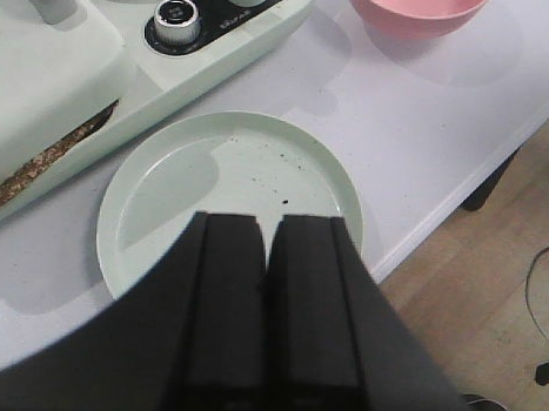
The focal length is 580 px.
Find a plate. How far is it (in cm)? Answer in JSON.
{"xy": [252, 163], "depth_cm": 44.9}
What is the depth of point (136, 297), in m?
0.082
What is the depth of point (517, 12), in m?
0.565
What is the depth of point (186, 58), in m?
0.434
